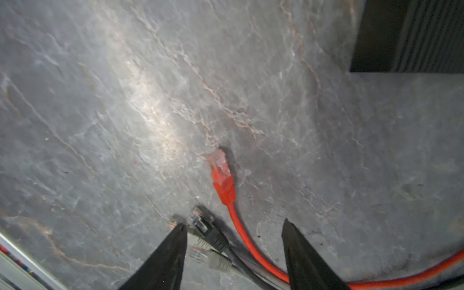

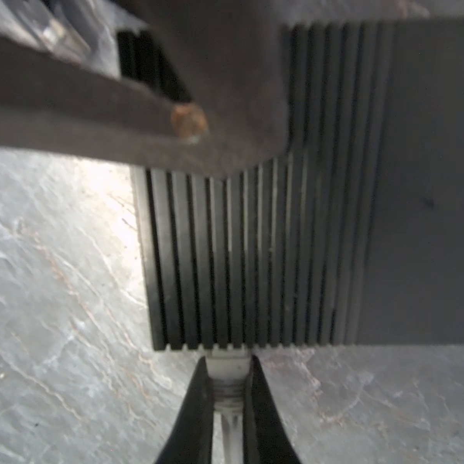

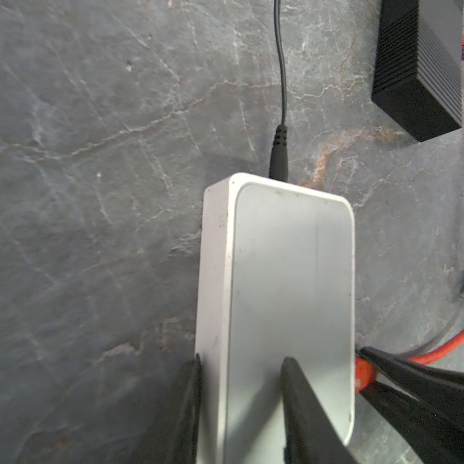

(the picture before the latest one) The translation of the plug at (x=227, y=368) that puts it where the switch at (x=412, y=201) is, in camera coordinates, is 1.5 inches to the right, 1.8 inches up and 1.1 inches back.
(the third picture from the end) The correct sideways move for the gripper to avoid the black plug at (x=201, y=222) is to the right.
